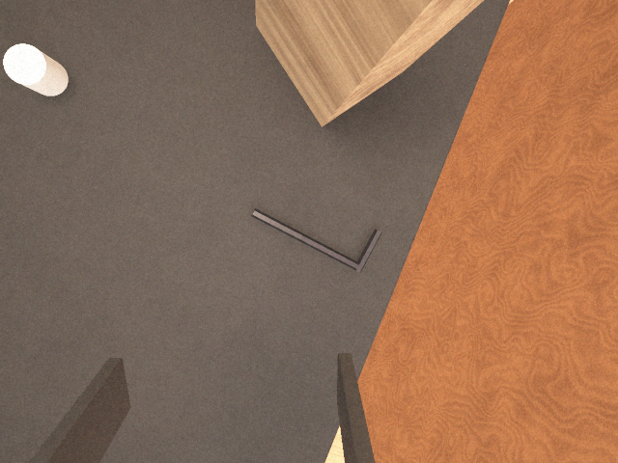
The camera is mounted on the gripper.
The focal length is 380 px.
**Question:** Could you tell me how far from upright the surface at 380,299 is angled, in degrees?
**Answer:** 90

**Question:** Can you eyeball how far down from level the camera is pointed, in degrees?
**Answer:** 81

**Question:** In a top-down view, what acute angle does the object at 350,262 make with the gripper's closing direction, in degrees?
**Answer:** 29

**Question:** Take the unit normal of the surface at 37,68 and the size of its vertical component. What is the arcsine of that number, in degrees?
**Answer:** 90

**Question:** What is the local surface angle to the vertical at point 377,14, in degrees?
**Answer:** 0

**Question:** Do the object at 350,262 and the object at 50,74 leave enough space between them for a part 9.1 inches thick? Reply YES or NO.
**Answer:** NO

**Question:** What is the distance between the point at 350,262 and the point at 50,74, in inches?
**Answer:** 8.6

